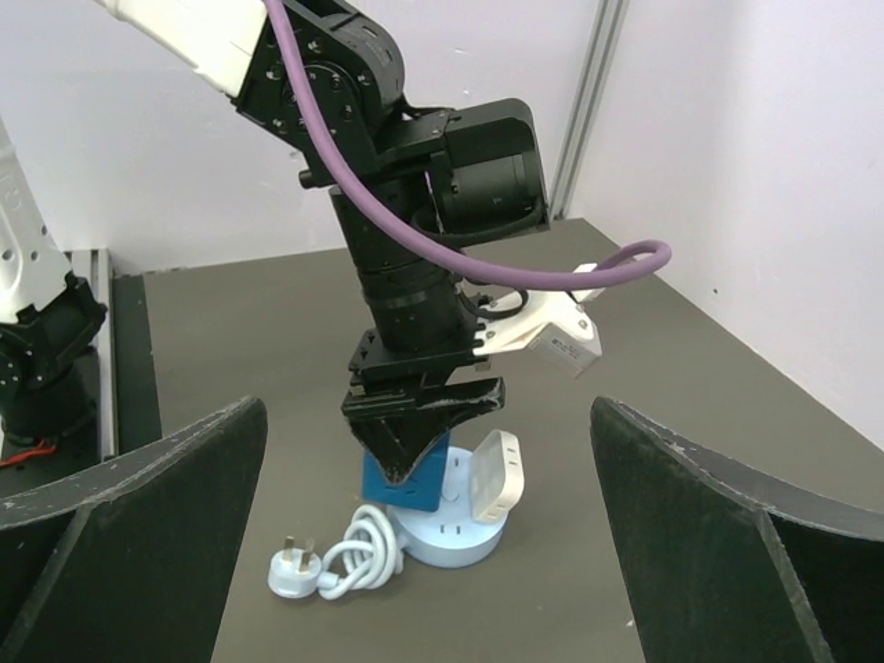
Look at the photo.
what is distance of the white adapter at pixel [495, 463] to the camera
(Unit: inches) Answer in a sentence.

From the look of it, the white adapter at pixel [495, 463] is 16.8 in from the camera.

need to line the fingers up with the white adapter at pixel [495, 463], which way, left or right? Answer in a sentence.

Relative to the gripper, the white adapter at pixel [495, 463] is on the right.

